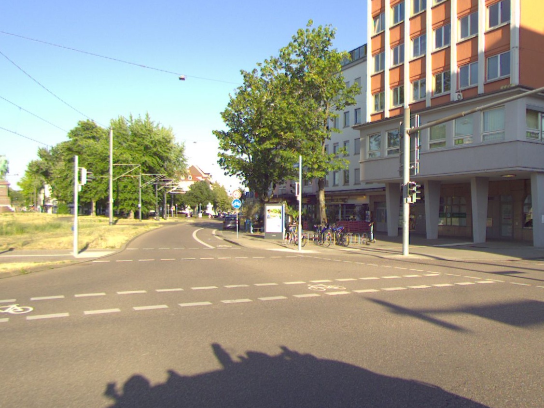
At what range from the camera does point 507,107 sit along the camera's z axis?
24238mm

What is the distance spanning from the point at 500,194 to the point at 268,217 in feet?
53.2

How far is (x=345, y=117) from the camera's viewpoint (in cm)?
5285

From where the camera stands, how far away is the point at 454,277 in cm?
1154

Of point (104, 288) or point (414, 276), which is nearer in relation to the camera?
point (104, 288)

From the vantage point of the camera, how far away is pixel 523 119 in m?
23.8

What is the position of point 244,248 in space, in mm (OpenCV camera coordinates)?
(-1280, 2050, 22962)

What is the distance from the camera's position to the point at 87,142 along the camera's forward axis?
2974 inches

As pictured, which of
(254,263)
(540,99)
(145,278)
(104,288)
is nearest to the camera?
(104,288)

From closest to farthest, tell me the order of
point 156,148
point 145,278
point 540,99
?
point 145,278, point 540,99, point 156,148

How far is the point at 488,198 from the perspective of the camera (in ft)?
95.1

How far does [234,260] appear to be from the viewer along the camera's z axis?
54.2 ft

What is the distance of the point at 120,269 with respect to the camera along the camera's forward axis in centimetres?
1340

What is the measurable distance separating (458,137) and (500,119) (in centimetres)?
279

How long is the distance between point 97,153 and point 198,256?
62129mm

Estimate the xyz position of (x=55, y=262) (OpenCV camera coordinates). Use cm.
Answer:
(-615, 162, 1437)

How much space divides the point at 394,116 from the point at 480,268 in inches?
772

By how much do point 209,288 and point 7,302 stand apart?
3.37m

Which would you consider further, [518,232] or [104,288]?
[518,232]

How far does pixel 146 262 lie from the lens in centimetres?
1517

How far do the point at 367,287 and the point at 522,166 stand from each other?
1880cm

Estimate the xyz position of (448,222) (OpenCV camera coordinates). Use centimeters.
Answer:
(1388, 139, 3654)

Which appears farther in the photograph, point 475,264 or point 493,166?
point 493,166
